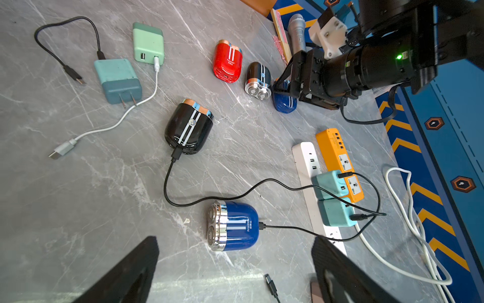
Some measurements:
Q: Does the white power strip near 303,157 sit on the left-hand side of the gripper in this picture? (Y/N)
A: N
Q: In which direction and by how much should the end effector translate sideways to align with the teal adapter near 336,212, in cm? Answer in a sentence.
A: Centering the tool tip on the teal adapter near 336,212 calls for a sideways translation of 16.4 centimetres right.
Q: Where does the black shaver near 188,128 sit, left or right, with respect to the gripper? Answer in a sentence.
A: In this image, the black shaver near 188,128 sits on the gripper's left.
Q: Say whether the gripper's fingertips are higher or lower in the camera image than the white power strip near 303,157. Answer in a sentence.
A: In the camera image, the gripper's fingertips appear lower than the white power strip near 303,157.
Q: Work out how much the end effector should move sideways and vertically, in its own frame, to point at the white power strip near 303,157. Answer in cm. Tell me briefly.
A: Move the gripper 13.2 centimetres right and 7.6 centimetres down.
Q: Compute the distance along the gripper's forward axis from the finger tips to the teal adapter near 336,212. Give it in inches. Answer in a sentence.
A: The approach depth from the fingertips to the teal adapter near 336,212 is about 5.5 inches.
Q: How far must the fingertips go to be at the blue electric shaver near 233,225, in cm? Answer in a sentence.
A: Measured at the fingertips, my distance to the blue electric shaver near 233,225 is 12.4 centimetres.
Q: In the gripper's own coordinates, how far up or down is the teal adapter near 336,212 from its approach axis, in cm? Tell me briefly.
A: It's 12.4 centimetres down.
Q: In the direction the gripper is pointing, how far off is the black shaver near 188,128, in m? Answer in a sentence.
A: In the pointing direction, the distance still to close between the jaws and the black shaver near 188,128 is 0.152 metres.
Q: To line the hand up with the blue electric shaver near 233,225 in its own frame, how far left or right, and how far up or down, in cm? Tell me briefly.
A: Move 0.4 centimetres left and 8.8 centimetres down.
